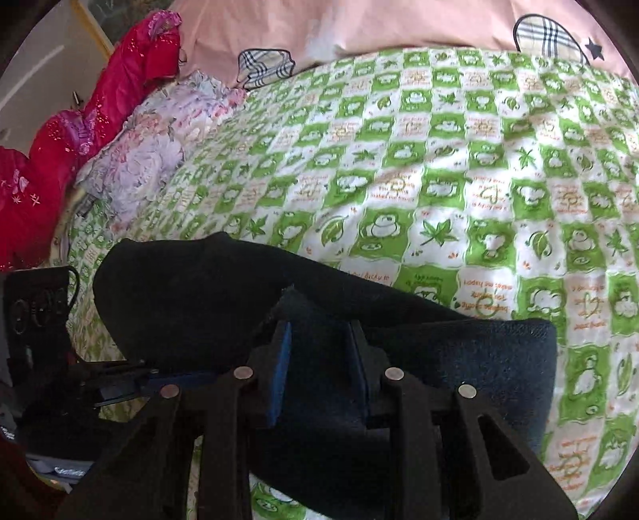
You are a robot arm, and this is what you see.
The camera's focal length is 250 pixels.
**Question:** In terms of depth, which comes first from the camera: the spot at pixel (x=322, y=442) or the spot at pixel (x=329, y=97)?
**Answer:** The spot at pixel (x=322, y=442) is nearer.

**Question:** Which is closest to the camera between the bed located at (x=439, y=168) and the point located at (x=147, y=147)?
**Answer:** The bed is the nearer one.

**Question:** Range to the spot at pixel (x=391, y=415)?
**Answer:** Approximately 0.065 m.

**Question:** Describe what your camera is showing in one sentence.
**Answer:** A piece of folded dark clothing lies on a bed with a green-and-white patterned sheet, with a pink fabric along the far edge, red and floral fabrics at the upper left, and black gripper parts in the foreground.

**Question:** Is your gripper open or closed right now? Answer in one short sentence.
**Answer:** The gripper is open.

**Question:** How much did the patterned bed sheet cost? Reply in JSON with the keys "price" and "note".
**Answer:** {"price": null, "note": "The price can't be told from the photo."}

